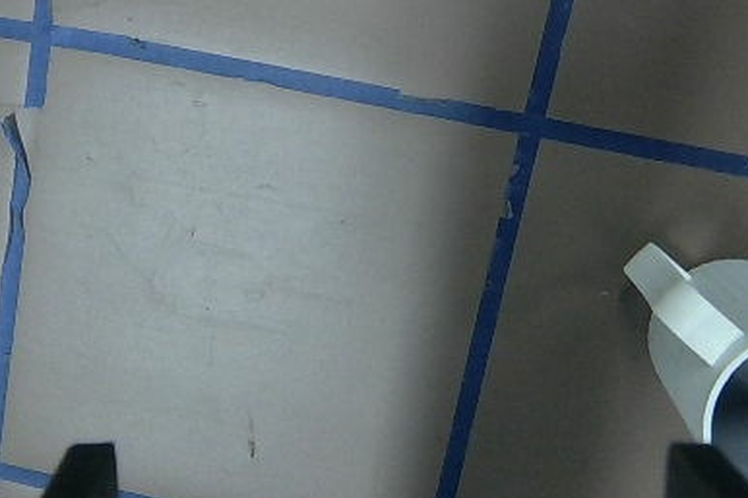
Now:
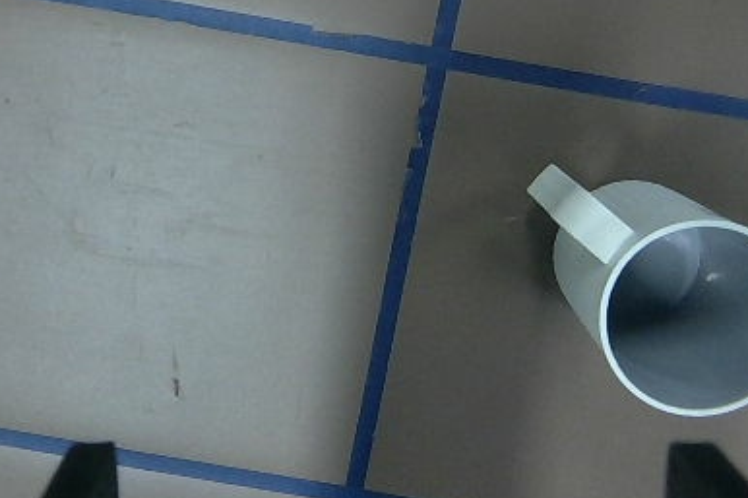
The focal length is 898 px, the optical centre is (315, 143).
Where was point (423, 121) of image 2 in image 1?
[513, 190]
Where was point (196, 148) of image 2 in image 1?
[277, 211]
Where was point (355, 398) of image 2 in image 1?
[434, 469]
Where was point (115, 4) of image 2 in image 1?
[198, 64]
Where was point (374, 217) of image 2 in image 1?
[459, 288]
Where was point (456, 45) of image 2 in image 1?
[550, 113]
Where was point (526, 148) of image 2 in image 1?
[622, 222]
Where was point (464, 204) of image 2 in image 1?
[554, 277]
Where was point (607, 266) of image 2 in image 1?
[713, 370]
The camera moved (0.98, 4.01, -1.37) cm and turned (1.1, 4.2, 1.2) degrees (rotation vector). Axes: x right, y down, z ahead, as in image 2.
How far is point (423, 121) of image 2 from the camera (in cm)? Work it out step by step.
In image 1: (513, 190)
Lens distortion: small
Corrected for the turn = (513, 190) rotated by (-1.1, -4.2, -1.2) degrees = (446, 203)
Parallax in y = 203 − 121 = 82 px
Pixels from centre = 203 − 143 = 60 px
Depth = (focal length × move down − pixels from centre × move ahead) / parallax = (898 × 4.01 − 60 × (-1.37)) / 82 = (3600.98 − (-82.2)) / 82 = 3683.18 / 82 = 44.9 cm
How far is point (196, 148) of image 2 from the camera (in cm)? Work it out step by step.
In image 1: (277, 211)
Lens distortion: small
Corrected for the turn = (277, 211) rotated by (-1.1, -4.2, -1.2) degrees = (212, 230)
Parallax in y = 230 − 148 = 82 px
Pixels from centre = 230 − 143 = 87 px
Depth = (focal length × move down − pixels from centre × move ahead) / parallax = (898 × 4.01 − 87 × (-1.37)) / 82 = (3600.98 − (-119.19)) / 82 = 3720.17 / 82 = 45.4 cm
